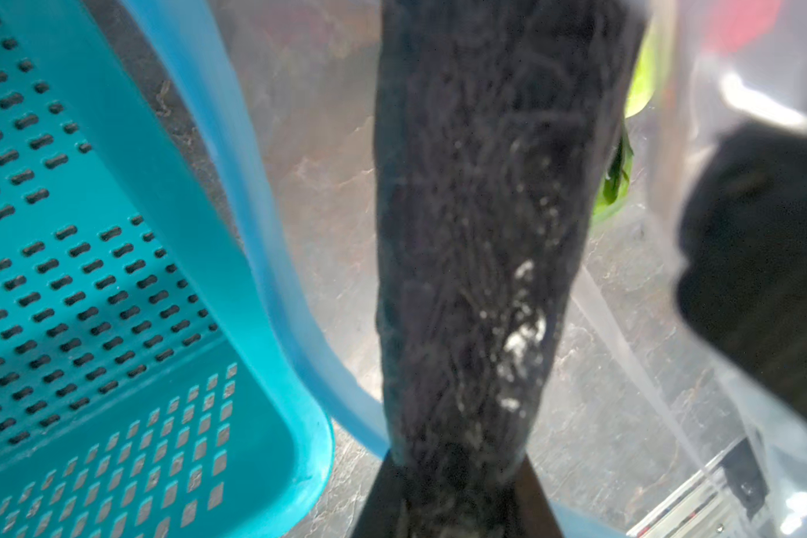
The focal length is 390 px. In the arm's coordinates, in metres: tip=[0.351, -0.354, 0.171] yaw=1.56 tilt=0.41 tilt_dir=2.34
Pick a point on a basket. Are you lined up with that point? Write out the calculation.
Basket: pixel (97, 459)
Spot straight below the gripper: (443, 473)
Offset right in the picture ≈ -0.134 m
Offset up in the picture ≈ -0.061 m (measured parallel to the ground, though from here the point appears above the landing spot)
Picture right, in the arm's axes = (cos(yaw), sin(yaw)) = (cos(1.56), sin(1.56)) = (0.011, 1.000)
Picture up, in the arm's axes = (-sin(yaw), cos(yaw)) = (-1.000, 0.011)
Move = offset right · picture right + offset up · picture up = -0.134 · (0.011, 1.000) + (-0.061) · (-1.000, 0.011) = (0.060, -0.135) m
Goal = tip + move = (0.351, -0.354) + (0.060, -0.135) = (0.411, -0.489) m
Length of the move = √(0.060² + (-0.135)²) = 0.148 m
Lined up (within 0.02 m)? 0.148 ≥ 0.02, so no
